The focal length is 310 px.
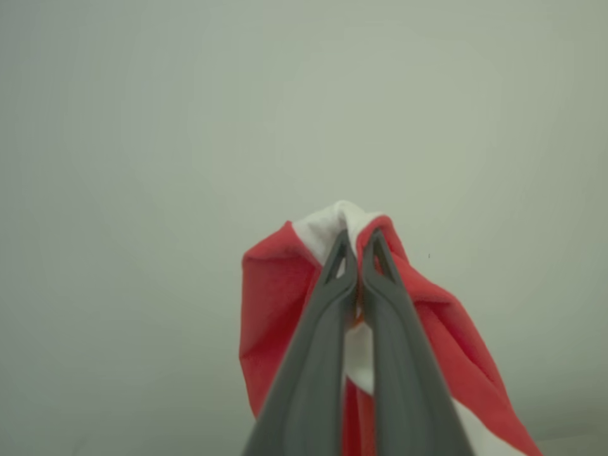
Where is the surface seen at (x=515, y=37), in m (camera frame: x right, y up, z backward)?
(0.290, 0.264, -0.394)

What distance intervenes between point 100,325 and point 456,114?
0.637 metres

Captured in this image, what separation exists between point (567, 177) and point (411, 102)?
0.297 metres

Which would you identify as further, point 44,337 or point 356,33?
point 44,337

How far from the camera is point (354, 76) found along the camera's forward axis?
415mm

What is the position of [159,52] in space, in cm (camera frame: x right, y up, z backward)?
(-17.8, 21.8, -40.9)

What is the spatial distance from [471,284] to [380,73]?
0.380 meters

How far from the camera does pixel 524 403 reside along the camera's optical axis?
63.0 centimetres

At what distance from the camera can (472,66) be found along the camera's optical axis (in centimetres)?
40.8

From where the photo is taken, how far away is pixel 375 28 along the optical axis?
395 mm

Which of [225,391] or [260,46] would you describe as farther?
[225,391]

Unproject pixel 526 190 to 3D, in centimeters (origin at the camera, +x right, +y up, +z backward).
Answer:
(36.0, 6.1, -46.8)

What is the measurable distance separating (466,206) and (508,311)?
0.241 meters

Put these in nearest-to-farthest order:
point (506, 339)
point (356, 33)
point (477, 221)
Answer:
point (356, 33)
point (477, 221)
point (506, 339)

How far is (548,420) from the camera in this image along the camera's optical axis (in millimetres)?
642

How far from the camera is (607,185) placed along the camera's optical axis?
0.467m

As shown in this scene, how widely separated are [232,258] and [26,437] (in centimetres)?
53.5

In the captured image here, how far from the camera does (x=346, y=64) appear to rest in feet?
1.345

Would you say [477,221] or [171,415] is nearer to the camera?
[477,221]

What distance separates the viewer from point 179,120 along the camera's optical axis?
43.5 centimetres

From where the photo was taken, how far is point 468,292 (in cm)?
53.0

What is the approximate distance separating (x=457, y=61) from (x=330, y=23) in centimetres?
18.0

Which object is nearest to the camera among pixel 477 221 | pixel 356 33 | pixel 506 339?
pixel 356 33
